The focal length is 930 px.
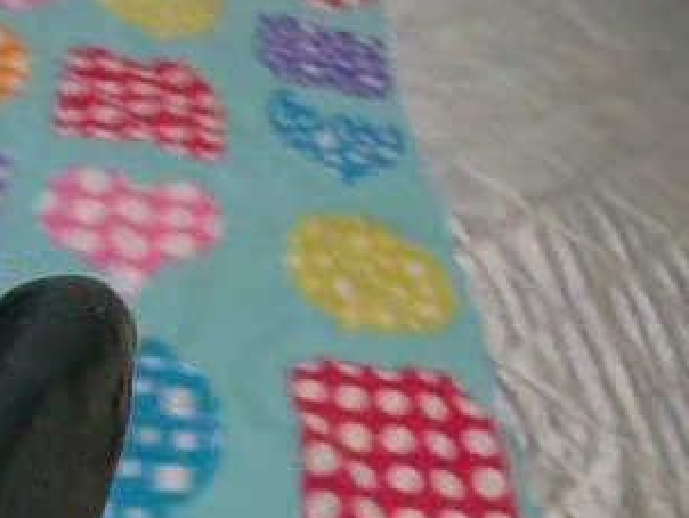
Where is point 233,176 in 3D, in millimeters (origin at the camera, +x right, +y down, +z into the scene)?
(-86, -63, 727)

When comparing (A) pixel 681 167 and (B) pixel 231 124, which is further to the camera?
(A) pixel 681 167

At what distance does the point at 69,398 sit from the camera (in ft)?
0.27

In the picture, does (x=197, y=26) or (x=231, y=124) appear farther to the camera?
(x=197, y=26)

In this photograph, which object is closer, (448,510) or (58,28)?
(448,510)

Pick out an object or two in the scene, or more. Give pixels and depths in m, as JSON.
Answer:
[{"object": "blanket", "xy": [156, 151], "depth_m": 0.720}]

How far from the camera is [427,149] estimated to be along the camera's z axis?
0.86 metres

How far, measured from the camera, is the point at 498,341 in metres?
0.67

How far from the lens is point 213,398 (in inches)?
21.51

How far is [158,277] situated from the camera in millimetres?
612

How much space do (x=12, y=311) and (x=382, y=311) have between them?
1.862ft

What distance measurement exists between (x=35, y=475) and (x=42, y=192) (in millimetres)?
603

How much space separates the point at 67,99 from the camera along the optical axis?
73.8 cm

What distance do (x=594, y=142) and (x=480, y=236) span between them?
0.891ft

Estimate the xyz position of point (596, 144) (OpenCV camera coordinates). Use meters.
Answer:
(0.265, -0.119, 0.971)

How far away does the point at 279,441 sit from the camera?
1.754 feet

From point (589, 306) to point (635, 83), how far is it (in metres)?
0.50

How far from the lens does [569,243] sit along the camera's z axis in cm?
80.2
